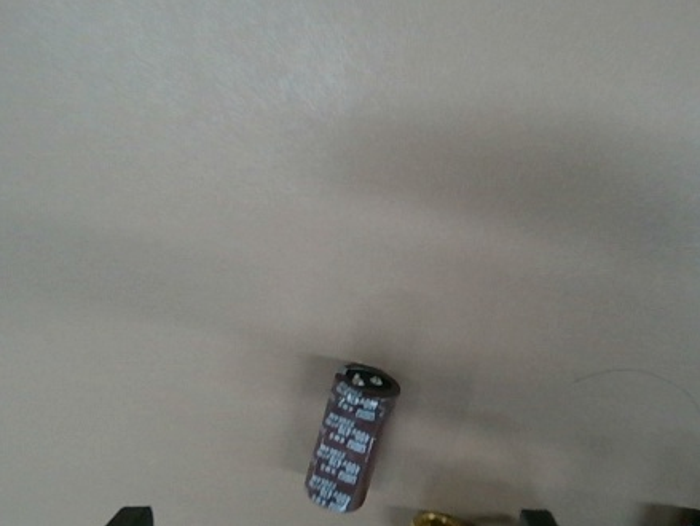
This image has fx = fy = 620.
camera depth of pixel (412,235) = 0.269 m
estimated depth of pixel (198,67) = 0.263 m
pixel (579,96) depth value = 0.250 m
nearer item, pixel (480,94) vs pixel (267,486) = pixel (480,94)
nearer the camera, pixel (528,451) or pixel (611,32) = pixel (611,32)
